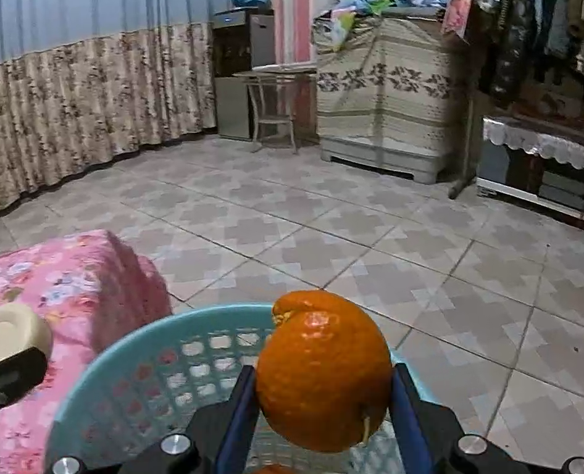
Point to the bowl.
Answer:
[6,335]

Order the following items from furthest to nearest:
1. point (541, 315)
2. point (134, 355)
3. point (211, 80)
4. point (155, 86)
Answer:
point (211, 80)
point (155, 86)
point (541, 315)
point (134, 355)

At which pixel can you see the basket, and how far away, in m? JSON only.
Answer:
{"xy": [123, 381], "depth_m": 0.249}

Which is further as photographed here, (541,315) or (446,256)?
(446,256)

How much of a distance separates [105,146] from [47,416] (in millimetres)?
2650

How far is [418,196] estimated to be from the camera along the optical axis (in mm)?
1757

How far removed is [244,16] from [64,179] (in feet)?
5.643

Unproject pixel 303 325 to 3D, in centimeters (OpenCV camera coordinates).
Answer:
(0.3, 2.5, 10.5)

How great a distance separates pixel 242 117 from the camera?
277.0cm

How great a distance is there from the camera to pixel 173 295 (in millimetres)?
1143

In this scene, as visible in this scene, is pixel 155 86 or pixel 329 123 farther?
pixel 155 86

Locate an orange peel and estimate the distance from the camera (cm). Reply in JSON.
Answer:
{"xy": [324, 369], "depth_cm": 9.7}

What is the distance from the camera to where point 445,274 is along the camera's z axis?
3.860 ft

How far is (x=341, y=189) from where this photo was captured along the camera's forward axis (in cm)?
184.2

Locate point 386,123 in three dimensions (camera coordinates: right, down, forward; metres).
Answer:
(0.478, -0.599, 1.879)

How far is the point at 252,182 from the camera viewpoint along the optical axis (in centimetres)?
199.9

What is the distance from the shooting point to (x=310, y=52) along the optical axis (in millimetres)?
2526

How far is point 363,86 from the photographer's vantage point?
187.4 cm

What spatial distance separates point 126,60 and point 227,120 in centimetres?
94.6

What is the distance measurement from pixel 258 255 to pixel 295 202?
0.472 meters
